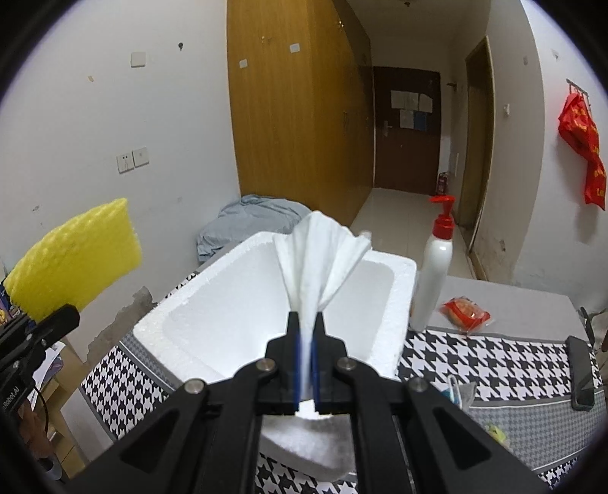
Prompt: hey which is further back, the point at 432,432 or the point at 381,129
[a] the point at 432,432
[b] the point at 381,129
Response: b

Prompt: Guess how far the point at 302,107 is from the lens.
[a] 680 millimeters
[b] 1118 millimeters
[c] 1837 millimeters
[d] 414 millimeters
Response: b

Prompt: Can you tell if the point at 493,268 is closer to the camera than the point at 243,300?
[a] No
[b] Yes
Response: a

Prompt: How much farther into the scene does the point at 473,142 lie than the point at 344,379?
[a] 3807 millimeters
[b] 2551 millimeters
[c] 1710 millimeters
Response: c

